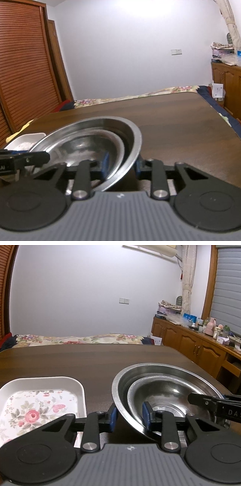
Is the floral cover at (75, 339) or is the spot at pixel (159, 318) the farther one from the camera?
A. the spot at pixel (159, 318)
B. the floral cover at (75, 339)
A
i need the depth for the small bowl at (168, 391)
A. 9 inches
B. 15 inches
A
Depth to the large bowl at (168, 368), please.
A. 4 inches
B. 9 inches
B
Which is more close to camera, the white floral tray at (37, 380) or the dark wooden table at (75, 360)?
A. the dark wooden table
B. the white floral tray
B
